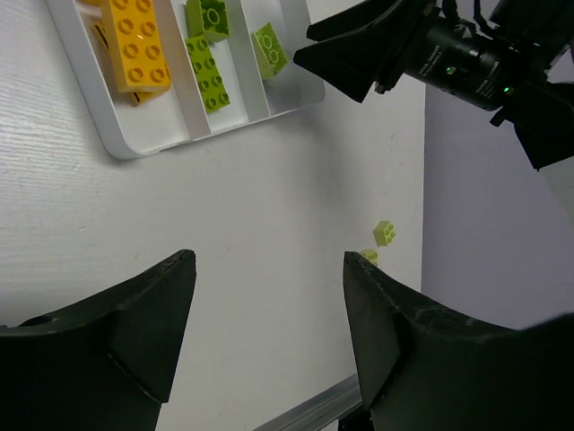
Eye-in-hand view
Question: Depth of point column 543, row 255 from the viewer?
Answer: Close to 675 mm.

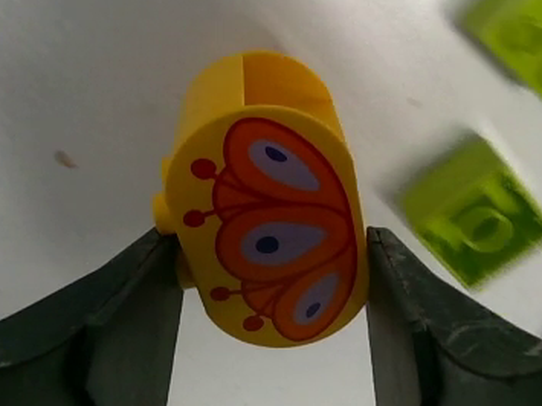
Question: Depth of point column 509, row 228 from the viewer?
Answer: Close to 169 mm.

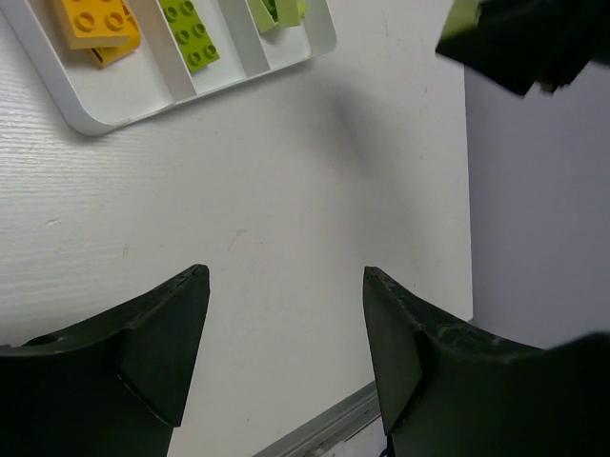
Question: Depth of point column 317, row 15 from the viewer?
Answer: Close to 373 mm.

